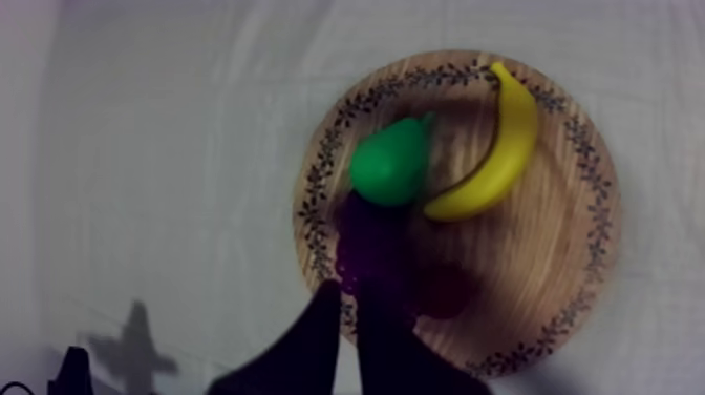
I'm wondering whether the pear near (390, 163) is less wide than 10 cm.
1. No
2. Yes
2.
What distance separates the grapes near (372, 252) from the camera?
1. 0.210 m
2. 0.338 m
2.
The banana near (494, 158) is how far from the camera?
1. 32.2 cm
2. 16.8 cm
1.
